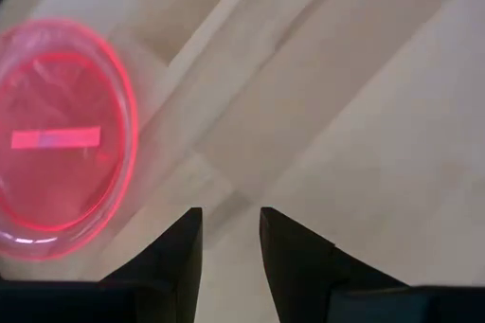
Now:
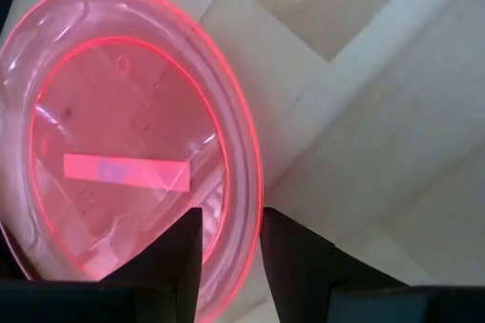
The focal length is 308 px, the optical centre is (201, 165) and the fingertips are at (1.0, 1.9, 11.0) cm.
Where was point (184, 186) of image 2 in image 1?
[96, 143]
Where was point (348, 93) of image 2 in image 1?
[176, 82]
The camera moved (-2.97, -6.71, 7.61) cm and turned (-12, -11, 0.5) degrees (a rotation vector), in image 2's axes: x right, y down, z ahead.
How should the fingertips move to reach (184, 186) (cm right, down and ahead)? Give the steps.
Same point in image 1: (96, 143)
Lens distortion: small
Without the rotation = (96, 143) rotated by (12, 11, -0.5) degrees = (156, 79)
Parallax in y = 79 − 186 = -107 px
Pixels from centre = 79 − 165 = -86 px
Depth = (focal length × move down − pixels from centre × move ahead) ÷ parallax = (308 × (-6.71) − (-86) × 7.61) ÷ (-107) = (-2066.68 − (-654.46)) ÷ (-107) = -1412.22 ÷ (-107) = 13.2 cm
Right of the camera = (x − centre x) × depth ÷ focal length = (184 − 201) × 13.2 ÷ 308 = -0.7 cm
Down from the camera = (y − centre y) × depth ÷ focal length = (186 − 165) × 13.2 ÷ 308 = 0.9 cm
From the fingertips = (right, down, depth) − fingertips = (-0.7, 0.9, 13.2) − (1.0, 1.9, 11.0) = (-1.7, -1.0, 2.2) cm
Between the fingers? no
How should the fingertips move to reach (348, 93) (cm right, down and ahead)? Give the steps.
Same point in image 1: (176, 82)
Lens distortion: small
Without the rotation = (176, 82) rotated by (12, 11, -0.5) degrees = (235, 7)
Parallax in x = 235 − 348 = -113 px
Pixels from centre = 235 − 201 = 34 px
Depth = (focal length × move right − pixels from centre × move ahead) ÷ parallax = (308 × (-2.97) − 34 × 7.61) ÷ (-113) = (-914.76 − 258.74) ÷ (-113) = -1173.5 ÷ (-113) = 10.4 cm
Right of the camera = (x − centre x) × depth ÷ focal length = (348 − 201) × 10.4 ÷ 308 = 5.0 cm
Down from the camera = (y − centre y) × depth ÷ focal length = (93 − 165) × 10.4 ÷ 308 = -2.4 cm
From the fingertips = (right, down, depth) − fingertips = (5.0, -2.4, 10.4) − (1.0, 1.9, 11.0) = (4.0, -4.3, -0.6) cm
Between the fingers? no
